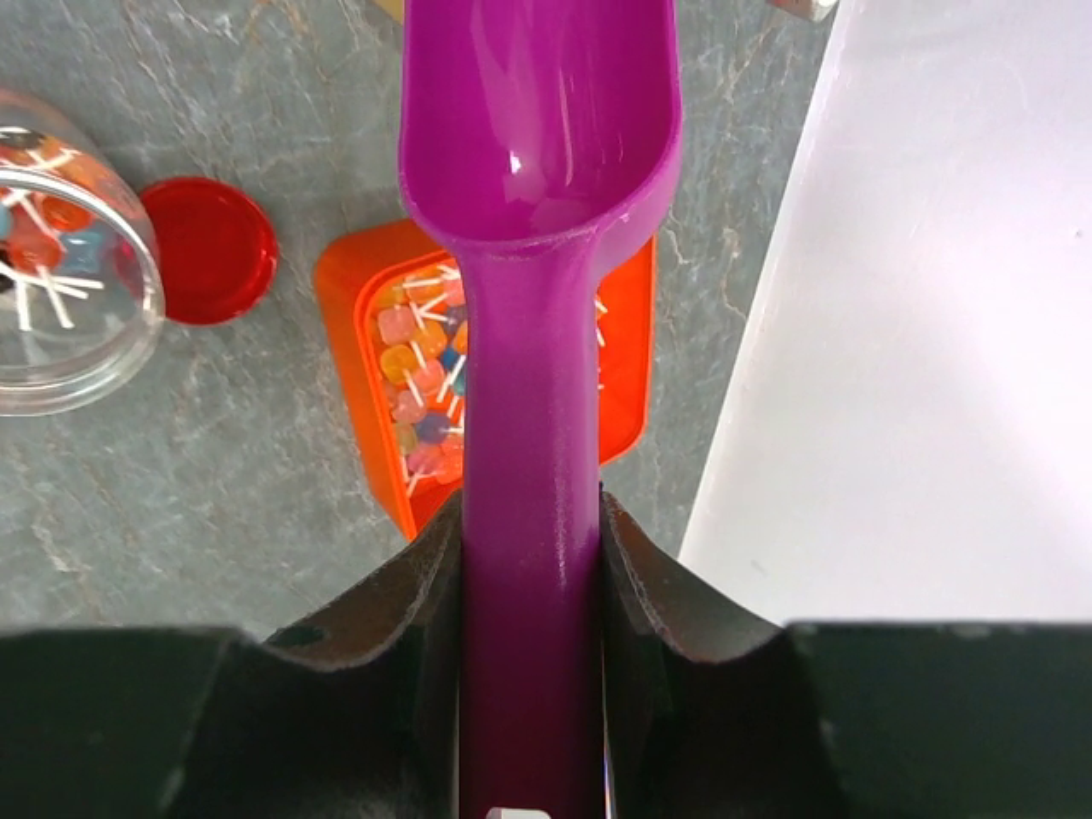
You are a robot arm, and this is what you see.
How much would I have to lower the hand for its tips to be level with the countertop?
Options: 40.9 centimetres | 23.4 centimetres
23.4 centimetres

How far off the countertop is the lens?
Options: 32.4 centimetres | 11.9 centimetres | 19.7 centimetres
32.4 centimetres

